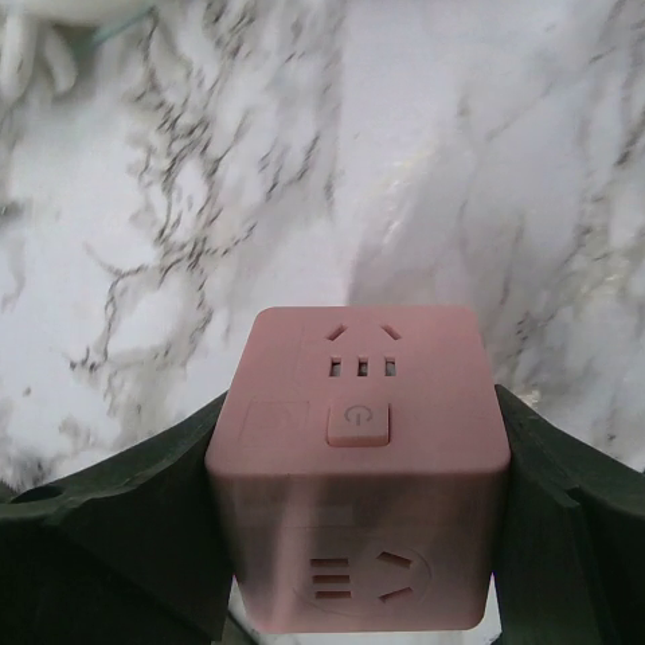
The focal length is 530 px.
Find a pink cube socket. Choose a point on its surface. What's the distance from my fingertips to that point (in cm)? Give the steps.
Where the fingertips would meet: pixel (373, 395), depth ≈ 14.9 cm
Pink cube socket: pixel (358, 453), depth ≈ 9.9 cm
Forward = object depth - fingertip depth = 9.9 - 14.9 = -5.0 cm
Right of the fingertips ≈ -0.1 cm
Down from the fingertips ≈ 0.5 cm
Distance = √(forward² + right² + down²) = √((-5.0)² + (-0.1)² + 0.5²) = 5.0 cm
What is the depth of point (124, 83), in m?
0.182
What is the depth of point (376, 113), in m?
0.167
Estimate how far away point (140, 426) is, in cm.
23.2
